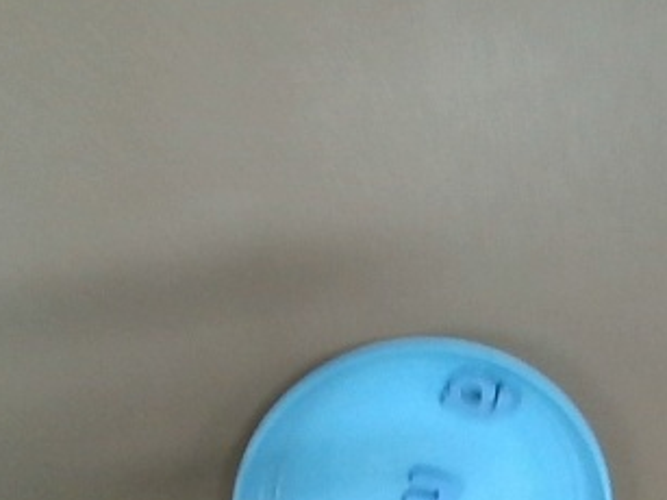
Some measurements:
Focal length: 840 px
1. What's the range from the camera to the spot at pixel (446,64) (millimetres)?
Approximately 422mm
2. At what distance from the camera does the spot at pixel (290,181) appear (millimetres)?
Approximately 431mm
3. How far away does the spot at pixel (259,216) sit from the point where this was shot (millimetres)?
Approximately 434mm
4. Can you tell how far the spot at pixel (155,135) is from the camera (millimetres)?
Approximately 434mm
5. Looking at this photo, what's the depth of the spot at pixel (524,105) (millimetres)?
Approximately 421mm
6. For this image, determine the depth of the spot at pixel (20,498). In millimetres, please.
Approximately 455mm
